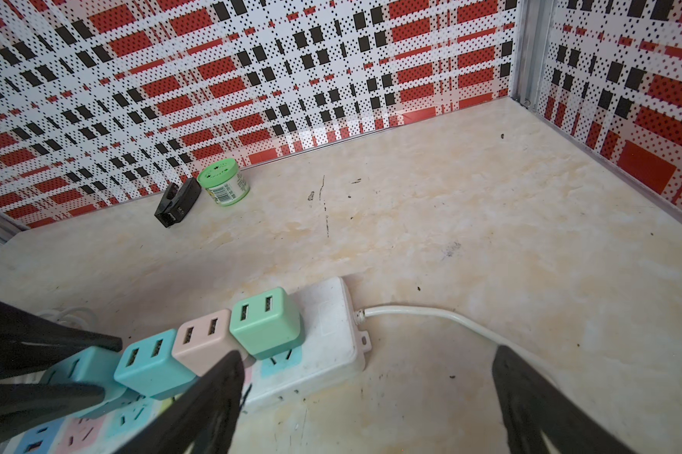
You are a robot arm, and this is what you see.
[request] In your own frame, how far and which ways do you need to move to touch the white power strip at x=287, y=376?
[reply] From the current fingertip position, the white power strip at x=287, y=376 is reached by moving 5.8 cm left, 10.3 cm down and 6.5 cm forward.
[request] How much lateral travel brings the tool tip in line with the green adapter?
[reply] The TCP must translate sideways to align with the green adapter, by 6.9 cm left.
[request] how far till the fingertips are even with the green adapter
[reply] In the gripper's forward direction, the gap from the tips to the green adapter measures 7.2 cm.
